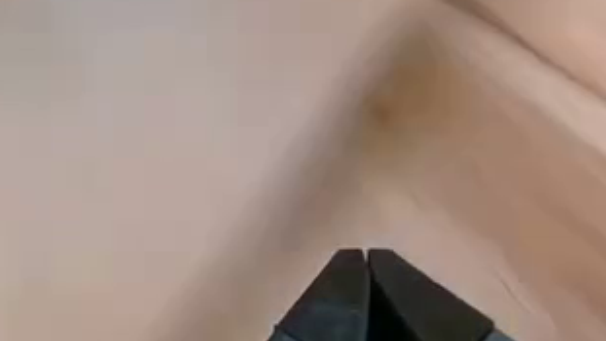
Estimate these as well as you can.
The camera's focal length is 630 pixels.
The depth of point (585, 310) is 15cm.
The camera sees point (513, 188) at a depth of 16cm.
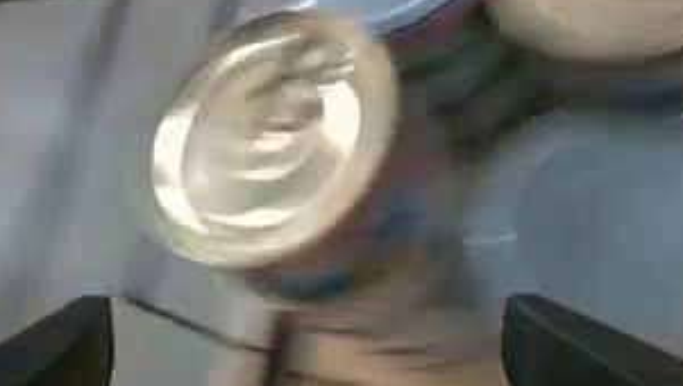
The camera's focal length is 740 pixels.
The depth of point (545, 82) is 27cm.
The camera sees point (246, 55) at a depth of 23cm.
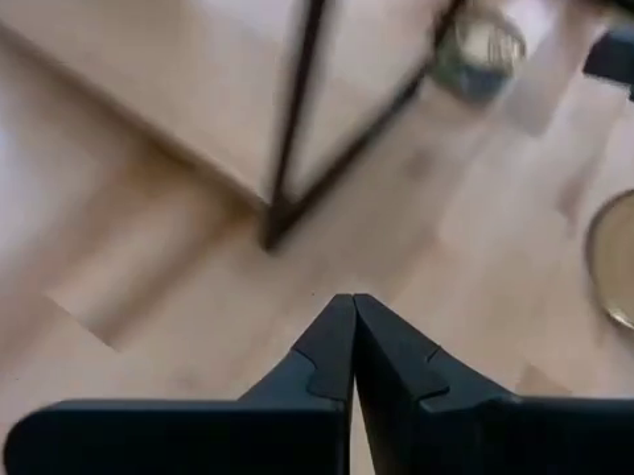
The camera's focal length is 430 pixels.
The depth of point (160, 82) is 24cm.
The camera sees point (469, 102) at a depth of 35cm.
